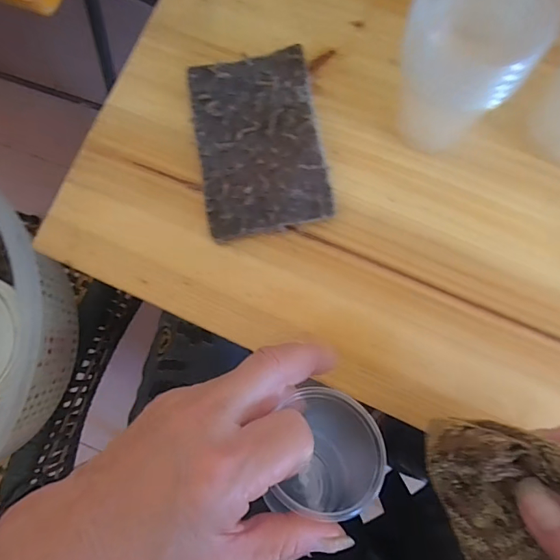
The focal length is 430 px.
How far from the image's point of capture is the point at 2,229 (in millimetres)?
380

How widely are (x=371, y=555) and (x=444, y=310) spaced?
189 mm

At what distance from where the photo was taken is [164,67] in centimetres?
31.4

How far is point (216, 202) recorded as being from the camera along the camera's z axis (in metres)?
0.286

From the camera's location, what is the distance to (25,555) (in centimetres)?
16.9

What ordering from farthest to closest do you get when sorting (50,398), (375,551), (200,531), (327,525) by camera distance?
(50,398)
(375,551)
(327,525)
(200,531)

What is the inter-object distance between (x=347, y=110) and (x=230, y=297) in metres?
0.154

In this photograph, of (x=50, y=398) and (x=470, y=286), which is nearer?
(x=470, y=286)

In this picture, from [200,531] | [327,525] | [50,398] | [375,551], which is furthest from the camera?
[50,398]

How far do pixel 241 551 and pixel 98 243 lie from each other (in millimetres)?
217

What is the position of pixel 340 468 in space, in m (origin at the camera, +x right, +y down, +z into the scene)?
(0.038, 0.118, 0.267)

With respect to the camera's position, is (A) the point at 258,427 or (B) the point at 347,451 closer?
(A) the point at 258,427

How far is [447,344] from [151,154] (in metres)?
0.241

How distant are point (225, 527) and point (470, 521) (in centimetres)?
10.3

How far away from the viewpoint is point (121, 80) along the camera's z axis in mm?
316

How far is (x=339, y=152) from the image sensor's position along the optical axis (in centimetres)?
29.5

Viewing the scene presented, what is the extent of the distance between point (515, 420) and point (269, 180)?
0.214 m

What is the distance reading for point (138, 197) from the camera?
30.6 centimetres

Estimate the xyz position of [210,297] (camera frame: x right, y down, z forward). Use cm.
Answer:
(-4.7, 1.2, 28.8)

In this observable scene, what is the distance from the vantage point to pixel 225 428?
0.179m

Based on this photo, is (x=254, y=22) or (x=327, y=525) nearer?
(x=327, y=525)

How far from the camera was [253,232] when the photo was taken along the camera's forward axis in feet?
0.932

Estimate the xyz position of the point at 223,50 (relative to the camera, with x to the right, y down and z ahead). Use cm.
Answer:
(-4.2, -17.1, 31.7)
